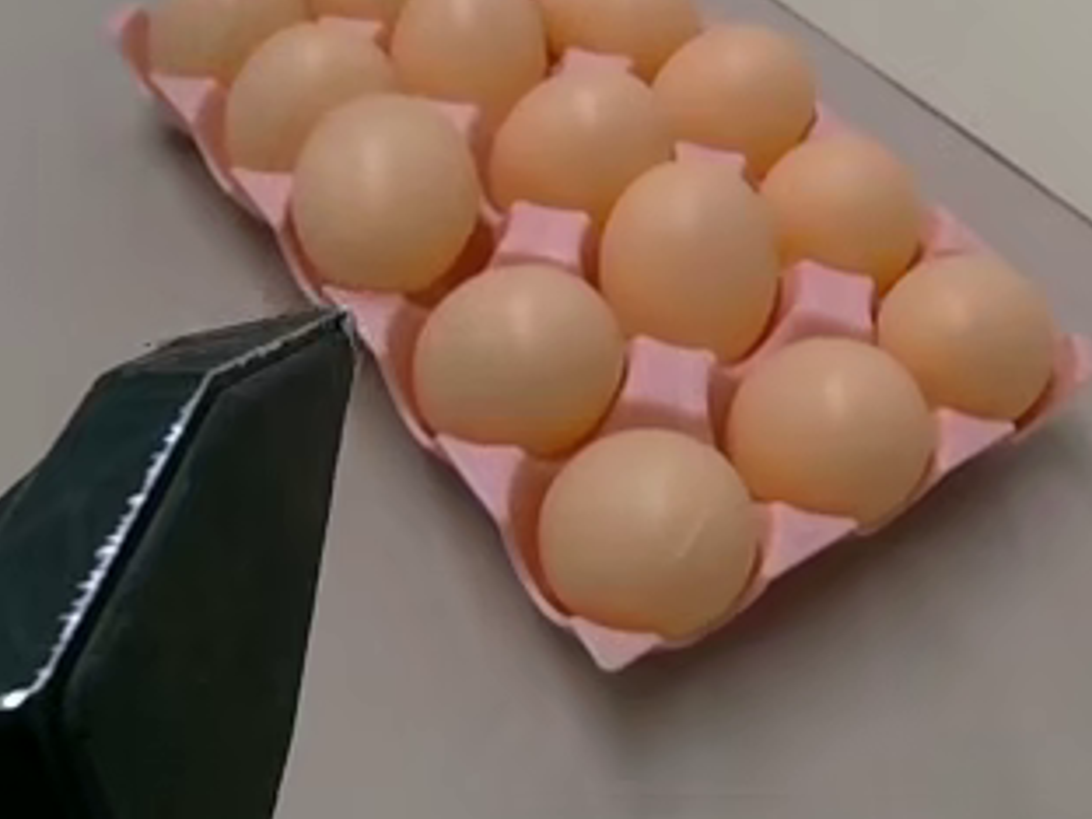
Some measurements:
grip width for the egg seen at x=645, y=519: 3.9 centimetres.
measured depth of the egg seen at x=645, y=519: 23.7 centimetres.
